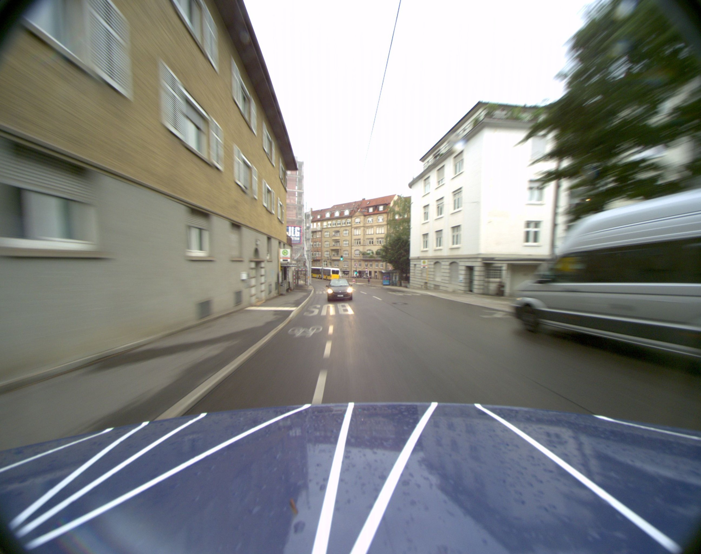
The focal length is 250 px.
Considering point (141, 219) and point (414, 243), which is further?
point (414, 243)

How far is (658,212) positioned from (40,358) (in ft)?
32.8

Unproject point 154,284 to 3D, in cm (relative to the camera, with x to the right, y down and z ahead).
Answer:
(-450, 10, 560)

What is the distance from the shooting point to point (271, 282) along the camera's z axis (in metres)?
16.1

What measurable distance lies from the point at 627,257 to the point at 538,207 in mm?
19225

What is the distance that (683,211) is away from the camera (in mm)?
3925

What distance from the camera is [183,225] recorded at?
6684 mm

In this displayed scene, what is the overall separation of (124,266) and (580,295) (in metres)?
9.47

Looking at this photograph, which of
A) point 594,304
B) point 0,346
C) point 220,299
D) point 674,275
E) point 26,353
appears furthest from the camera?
point 220,299

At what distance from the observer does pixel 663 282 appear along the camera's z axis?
403 cm

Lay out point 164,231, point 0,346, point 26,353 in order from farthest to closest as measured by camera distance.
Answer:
1. point 164,231
2. point 26,353
3. point 0,346

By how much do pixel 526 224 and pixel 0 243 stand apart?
1008 inches

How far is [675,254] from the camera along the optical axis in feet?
12.7

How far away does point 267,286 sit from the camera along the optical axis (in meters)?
15.0

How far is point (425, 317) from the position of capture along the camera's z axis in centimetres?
948

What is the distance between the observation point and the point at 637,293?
14.1 ft

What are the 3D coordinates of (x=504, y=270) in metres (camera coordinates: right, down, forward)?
(12.45, -0.79, 20.13)

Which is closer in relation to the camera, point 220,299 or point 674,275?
point 674,275

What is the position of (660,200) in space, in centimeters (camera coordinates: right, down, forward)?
(905, -232, 721)

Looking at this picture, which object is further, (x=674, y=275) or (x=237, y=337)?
(x=237, y=337)

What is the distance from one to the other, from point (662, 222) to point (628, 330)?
1914 millimetres

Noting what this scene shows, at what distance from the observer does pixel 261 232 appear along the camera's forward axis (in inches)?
535

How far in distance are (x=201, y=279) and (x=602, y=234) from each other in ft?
33.2
